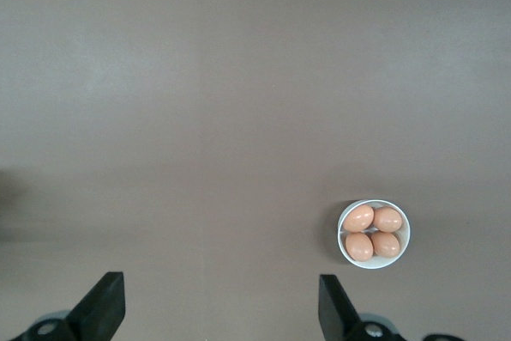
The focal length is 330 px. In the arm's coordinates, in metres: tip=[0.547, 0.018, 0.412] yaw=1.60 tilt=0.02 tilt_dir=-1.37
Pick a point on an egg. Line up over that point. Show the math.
Egg: pixel (359, 218)
Going straight down, the gripper lands at: (243, 166)
Offset right in the image ≈ 0.190 m
Offset up in the image ≈ -0.082 m
Image right, in the arm's axes = (cos(yaw), sin(yaw)) = (cos(1.60), sin(1.60)) = (-0.029, 1.000)
Image up, in the arm's axes = (-sin(yaw), cos(yaw)) = (-1.000, -0.029)
Move = offset right × image right + offset up × image up = 0.190 × (-0.029, 1.000) + (-0.082) × (-1.000, -0.029) = (0.076, 0.192) m
Target = tip + move = (0.547, 0.018) + (0.076, 0.192) = (0.623, 0.210) m
Length of the move = √(0.076² + 0.192²) = 0.206 m
Already lined up (within 0.02 m)? 0.206 ≥ 0.02, so no
